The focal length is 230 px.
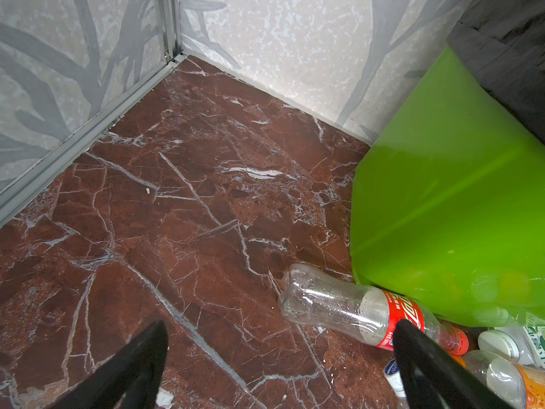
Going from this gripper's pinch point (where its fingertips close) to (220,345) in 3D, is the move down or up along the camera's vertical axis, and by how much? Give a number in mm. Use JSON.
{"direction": "down", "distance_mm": 94}

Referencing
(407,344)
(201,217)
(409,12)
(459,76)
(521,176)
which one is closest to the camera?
(407,344)

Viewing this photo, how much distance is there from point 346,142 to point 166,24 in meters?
0.412

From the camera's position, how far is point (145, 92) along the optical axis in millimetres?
392

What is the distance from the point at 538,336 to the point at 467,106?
355 mm

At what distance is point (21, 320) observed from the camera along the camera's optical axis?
0.740 feet

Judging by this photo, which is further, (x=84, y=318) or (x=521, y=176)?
(x=84, y=318)

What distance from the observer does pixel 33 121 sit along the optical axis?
31.9cm

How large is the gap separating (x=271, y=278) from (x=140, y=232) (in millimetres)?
171

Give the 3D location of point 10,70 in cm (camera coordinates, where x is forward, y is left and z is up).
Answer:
(27.5, 30.1, 14.5)

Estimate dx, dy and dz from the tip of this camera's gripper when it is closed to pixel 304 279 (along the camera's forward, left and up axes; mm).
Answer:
(161, -33, -28)

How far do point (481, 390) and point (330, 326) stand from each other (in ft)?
0.715

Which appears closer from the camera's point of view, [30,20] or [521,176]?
[521,176]

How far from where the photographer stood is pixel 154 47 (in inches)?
18.35

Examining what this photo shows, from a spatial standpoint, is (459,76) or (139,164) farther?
(139,164)

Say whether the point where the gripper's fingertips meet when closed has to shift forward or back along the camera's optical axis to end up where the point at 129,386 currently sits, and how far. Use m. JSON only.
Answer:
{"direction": "back", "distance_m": 0.020}

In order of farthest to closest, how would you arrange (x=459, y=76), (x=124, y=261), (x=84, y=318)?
(x=124, y=261)
(x=84, y=318)
(x=459, y=76)

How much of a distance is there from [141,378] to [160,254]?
8.62 inches

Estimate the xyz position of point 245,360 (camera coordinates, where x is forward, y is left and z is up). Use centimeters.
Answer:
(25.3, 3.0, -16.0)

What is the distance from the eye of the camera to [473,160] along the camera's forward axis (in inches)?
6.76

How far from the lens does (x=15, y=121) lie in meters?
0.299

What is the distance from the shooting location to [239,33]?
0.445 meters

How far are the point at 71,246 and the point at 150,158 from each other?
13.8cm

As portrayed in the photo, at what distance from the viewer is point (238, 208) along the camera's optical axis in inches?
13.26

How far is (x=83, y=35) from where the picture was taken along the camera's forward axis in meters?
0.334

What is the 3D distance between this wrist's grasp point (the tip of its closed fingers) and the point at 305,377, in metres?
0.215

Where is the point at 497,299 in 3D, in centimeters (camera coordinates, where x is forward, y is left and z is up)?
(25.0, -25.5, -10.1)
